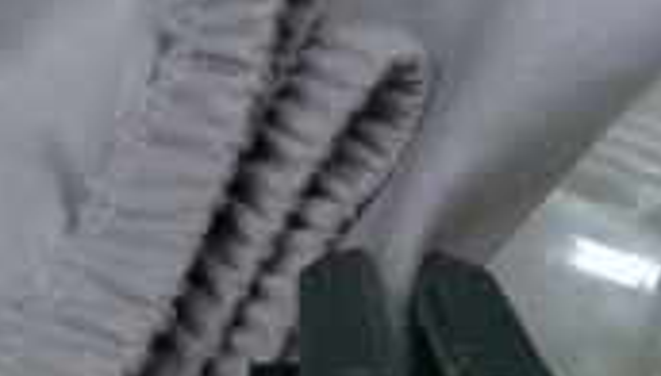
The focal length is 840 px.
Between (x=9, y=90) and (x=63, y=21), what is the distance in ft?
0.062

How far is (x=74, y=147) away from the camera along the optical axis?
17.2 centimetres

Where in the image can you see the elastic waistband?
[236, 128]

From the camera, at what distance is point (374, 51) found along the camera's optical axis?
136mm

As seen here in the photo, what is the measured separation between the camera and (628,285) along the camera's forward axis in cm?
19.6

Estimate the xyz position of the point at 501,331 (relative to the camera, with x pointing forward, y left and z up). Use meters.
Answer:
(0.084, -0.017, -0.015)

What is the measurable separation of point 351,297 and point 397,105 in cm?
5.4

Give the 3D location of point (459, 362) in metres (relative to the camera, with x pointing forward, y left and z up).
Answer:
(0.080, -0.012, -0.017)

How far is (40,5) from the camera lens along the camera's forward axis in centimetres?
18.3

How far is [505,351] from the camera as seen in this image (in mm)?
81

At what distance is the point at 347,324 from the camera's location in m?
0.086

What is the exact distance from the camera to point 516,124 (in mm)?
99

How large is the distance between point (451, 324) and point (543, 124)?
0.028 m

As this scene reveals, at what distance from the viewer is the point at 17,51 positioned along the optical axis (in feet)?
0.600
